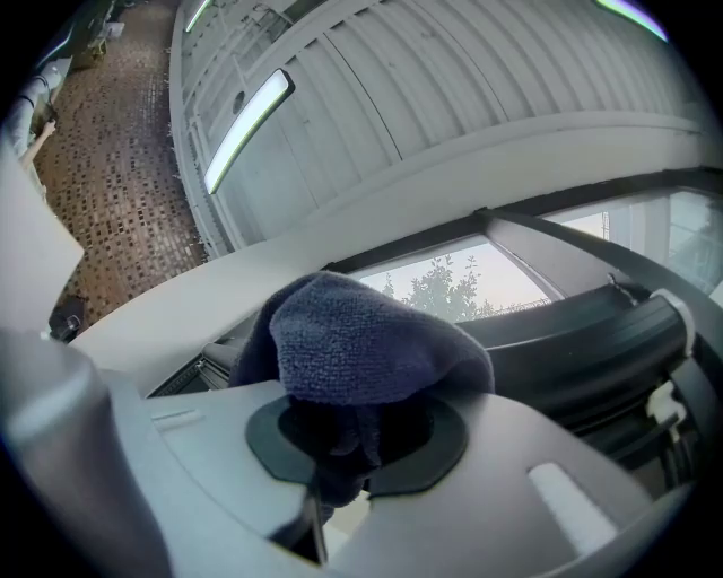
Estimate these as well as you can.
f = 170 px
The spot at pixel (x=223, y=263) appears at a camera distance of 58.3 centimeters.
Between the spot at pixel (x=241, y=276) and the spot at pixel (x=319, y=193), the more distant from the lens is the spot at pixel (x=319, y=193).
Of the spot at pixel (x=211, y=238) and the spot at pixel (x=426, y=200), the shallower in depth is the spot at pixel (x=426, y=200).
